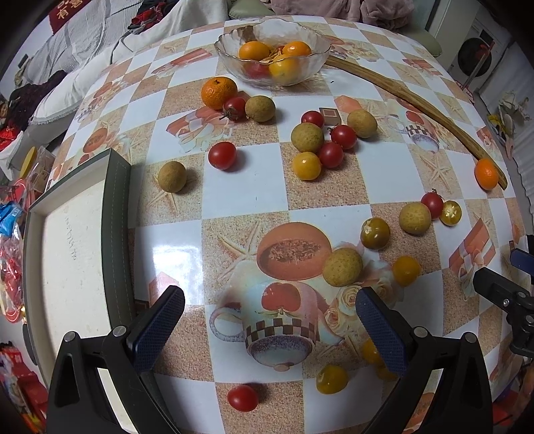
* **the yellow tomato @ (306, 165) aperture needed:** 2.1 cm.
